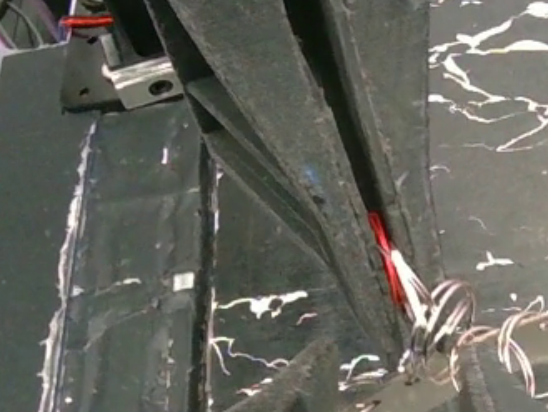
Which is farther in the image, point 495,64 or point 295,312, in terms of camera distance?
point 495,64

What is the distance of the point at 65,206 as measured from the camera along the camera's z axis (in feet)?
1.324

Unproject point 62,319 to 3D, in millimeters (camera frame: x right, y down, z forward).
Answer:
(-97, 54, 366)

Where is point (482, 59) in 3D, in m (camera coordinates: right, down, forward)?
(0.111, -0.079, 0.380)

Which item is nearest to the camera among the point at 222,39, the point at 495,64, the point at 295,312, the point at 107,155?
the point at 222,39

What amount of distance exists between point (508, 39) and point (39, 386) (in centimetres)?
29.0

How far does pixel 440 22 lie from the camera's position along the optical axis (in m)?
0.403

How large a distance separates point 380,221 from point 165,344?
218mm

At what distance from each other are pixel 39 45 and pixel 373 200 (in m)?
0.389

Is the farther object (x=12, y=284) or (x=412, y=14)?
(x=12, y=284)

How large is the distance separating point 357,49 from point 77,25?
1.188ft

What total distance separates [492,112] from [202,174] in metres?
0.153

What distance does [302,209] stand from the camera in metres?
0.176

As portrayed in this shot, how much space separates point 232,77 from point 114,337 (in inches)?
9.65

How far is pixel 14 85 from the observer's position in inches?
18.35

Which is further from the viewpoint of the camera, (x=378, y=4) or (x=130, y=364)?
(x=130, y=364)

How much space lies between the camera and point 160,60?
0.434m

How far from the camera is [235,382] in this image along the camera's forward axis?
32.2cm

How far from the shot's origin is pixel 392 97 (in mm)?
139

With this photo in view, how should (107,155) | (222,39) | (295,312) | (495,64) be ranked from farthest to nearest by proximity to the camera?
(107,155), (495,64), (295,312), (222,39)

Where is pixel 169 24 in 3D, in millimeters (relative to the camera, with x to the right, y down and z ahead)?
(-20, -36, 155)

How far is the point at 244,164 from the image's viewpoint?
0.187 metres

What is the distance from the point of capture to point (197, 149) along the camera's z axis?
0.406 m
